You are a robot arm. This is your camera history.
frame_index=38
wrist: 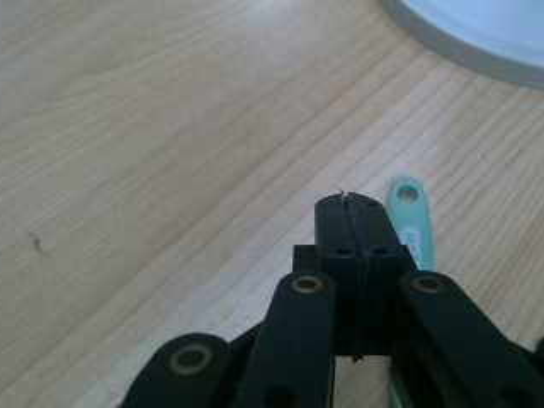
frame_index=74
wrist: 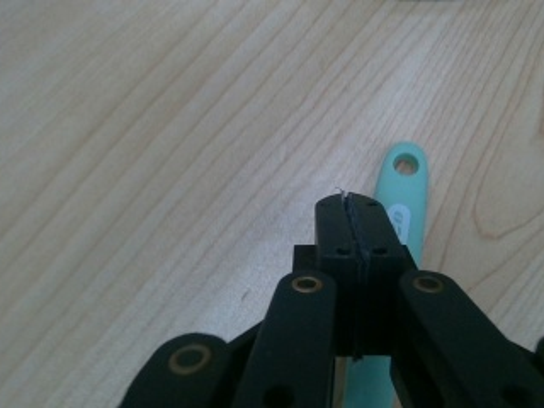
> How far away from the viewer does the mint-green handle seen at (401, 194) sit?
11.2 centimeters or so.
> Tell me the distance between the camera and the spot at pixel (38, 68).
15.5 centimeters or so.
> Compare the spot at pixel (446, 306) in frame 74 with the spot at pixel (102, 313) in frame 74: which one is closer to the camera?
The closer one is the spot at pixel (446, 306) in frame 74.
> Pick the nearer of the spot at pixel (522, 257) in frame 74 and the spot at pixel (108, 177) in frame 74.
the spot at pixel (522, 257) in frame 74
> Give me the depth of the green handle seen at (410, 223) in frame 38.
It's roughly 13.4 centimeters from the lens.
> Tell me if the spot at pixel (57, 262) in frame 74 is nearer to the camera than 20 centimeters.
yes
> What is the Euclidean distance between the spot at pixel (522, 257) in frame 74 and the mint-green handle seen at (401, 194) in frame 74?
~4.2 centimeters
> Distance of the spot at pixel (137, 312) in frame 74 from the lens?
Around 12.3 centimeters.
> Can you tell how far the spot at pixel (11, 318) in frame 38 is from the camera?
Roughly 15.1 centimeters from the viewpoint.
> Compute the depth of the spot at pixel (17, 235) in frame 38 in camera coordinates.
The depth is 16.5 centimeters.
